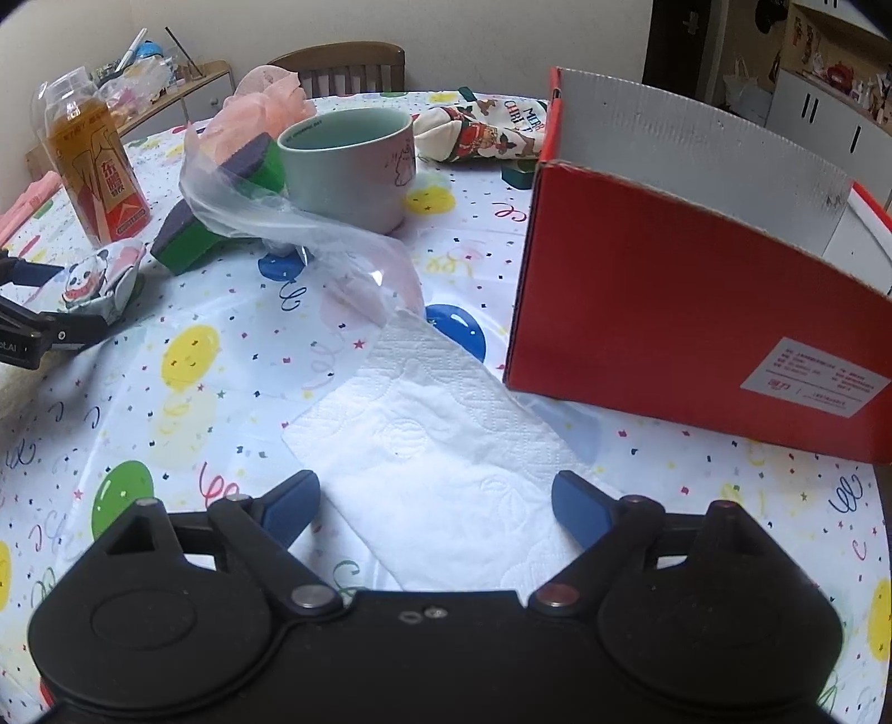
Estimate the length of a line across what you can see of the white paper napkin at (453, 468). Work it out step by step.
Real size ≈ 7.9 cm
Edges: (372, 552), (517, 403)
Size in pixels = √((517 − 372)² + (552 − 403)²) = 208 px
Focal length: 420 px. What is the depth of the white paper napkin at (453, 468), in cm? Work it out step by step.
Distance = focal length × real size ÷ size in pixels = 420 × 7.9 ÷ 208 = 16.0 cm
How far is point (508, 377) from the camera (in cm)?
17.5
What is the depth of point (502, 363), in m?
0.191
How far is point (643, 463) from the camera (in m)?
0.155
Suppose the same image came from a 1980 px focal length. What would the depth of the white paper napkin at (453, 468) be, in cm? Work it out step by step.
Distance = focal length × real size ÷ size in pixels = 1980 × 7.9 ÷ 208 = 75.2 cm
